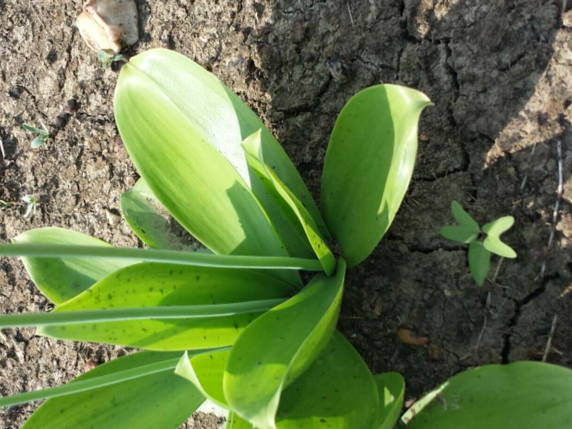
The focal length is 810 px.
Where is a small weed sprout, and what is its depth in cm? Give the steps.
Location: (476, 245)
Opposite edges: (451, 201), (507, 257)
Span in pixels = sqrt((507 - 451)^2 + (257 - 201)^2) = 79 px
True span ≈ 4.7 cm
Distance from the camera = focal length * true span / span in pixels = 810 * 4.7 / 79 = 48.2 cm
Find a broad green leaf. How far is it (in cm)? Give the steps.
Location: (169, 295)
Opposite edges: (37, 331), (290, 291)
Span in pixels = sqrt((290 - 37)^2 + (331 - 291)^2) = 256 px
True span ≈ 15.7 cm
Distance from the camera = focal length * true span / span in pixels = 810 * 15.7 / 256 = 49.7 cm
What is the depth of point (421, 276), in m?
0.536
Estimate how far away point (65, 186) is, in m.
0.648
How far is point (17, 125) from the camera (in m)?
0.666
